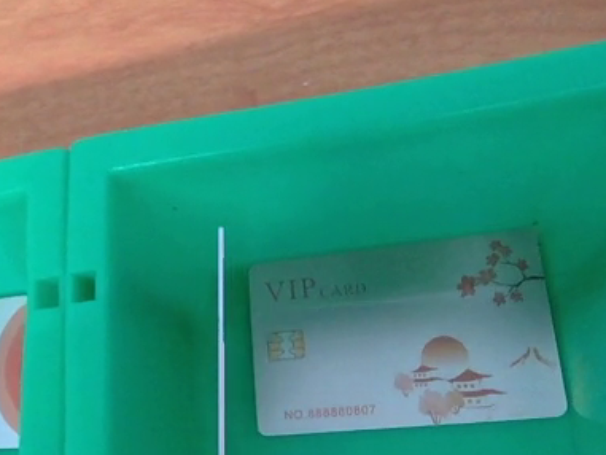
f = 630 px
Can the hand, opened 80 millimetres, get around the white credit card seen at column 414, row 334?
Yes.

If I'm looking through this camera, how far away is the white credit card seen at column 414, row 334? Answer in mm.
181

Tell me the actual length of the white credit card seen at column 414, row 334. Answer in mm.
84

